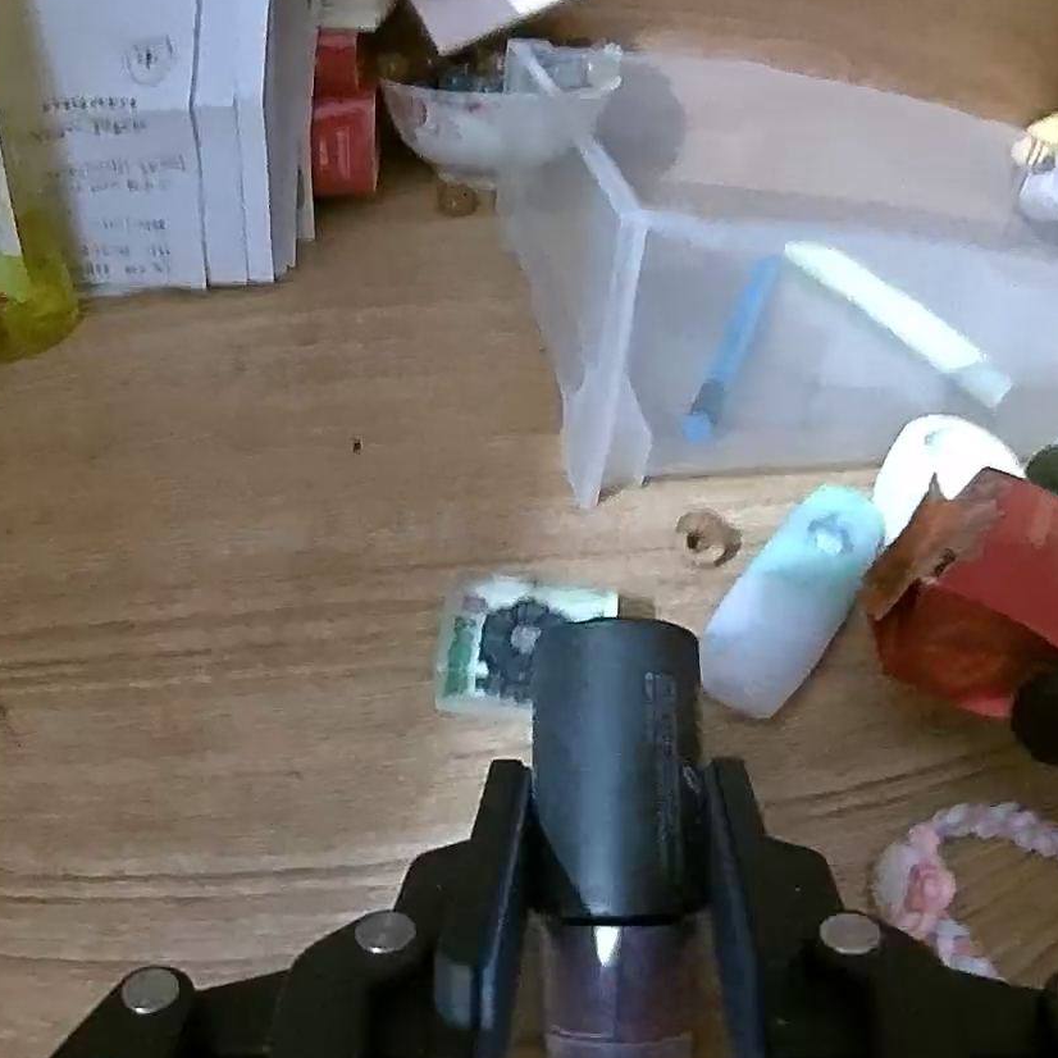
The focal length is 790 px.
From which side of the photo should a sideways-moving cover start so that the pale blue tube at (789, 605) stays visible longer than the black tube at (619, 797), left or right? Format: JSON
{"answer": "left"}

Cutting a strip off one side of this photo to lose the pale blue tube at (789, 605) but keep the black tube at (619, 797), which side should I cut, right or left? Format: JSON
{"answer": "right"}

Trimming the picture strip by strip from its bottom, does the black tube at (619, 797) survive longer than the pale blue tube at (789, 605)? Format: JSON
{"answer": "no"}

If a depth cutoff kept only the closer of the black tube at (619, 797) and the pale blue tube at (789, 605), would the black tube at (619, 797) be cut out? Format: JSON
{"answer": "no"}

In a NumPy image array indexed as img[row, col] with row 0 at the top, is the row index of the pale blue tube at (789, 605) smaller than that of the black tube at (619, 797)? Format: JSON
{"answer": "yes"}

If the pale blue tube at (789, 605) were put where the black tube at (619, 797) is and the black tube at (619, 797) where the pale blue tube at (789, 605) is, would the black tube at (619, 797) be moving away from the camera? Format: JSON
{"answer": "yes"}

